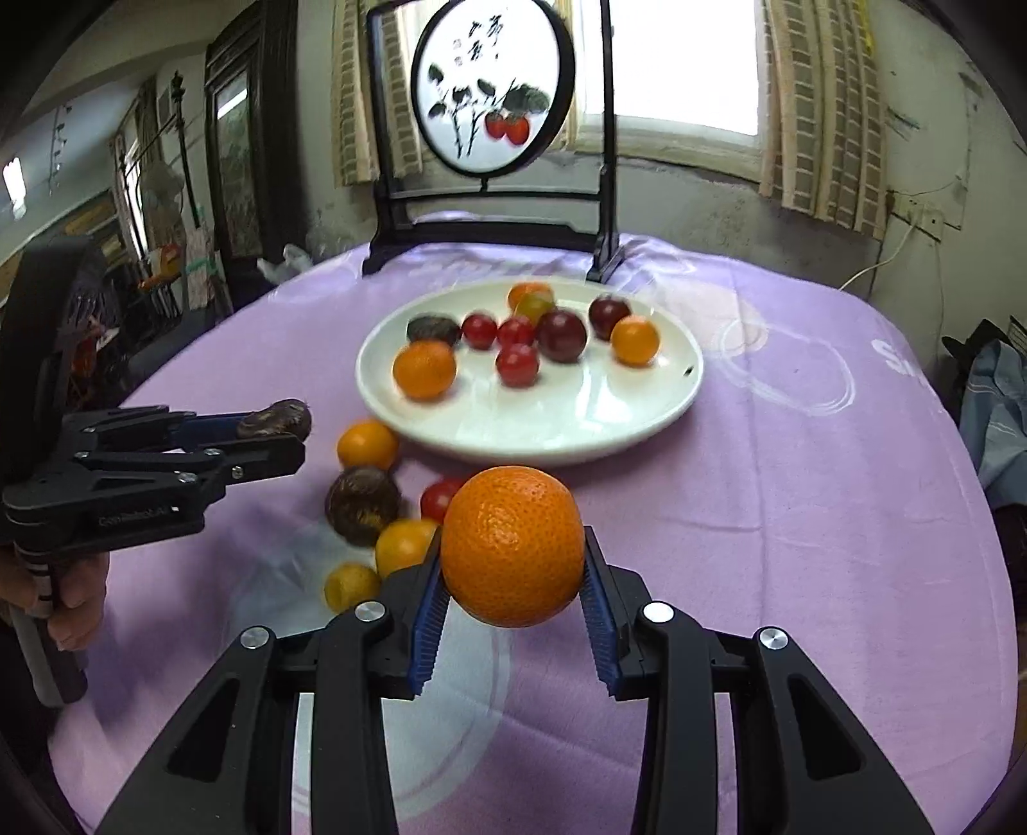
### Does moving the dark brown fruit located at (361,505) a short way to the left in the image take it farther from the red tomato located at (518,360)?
yes

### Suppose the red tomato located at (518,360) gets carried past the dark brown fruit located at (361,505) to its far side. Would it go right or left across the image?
left

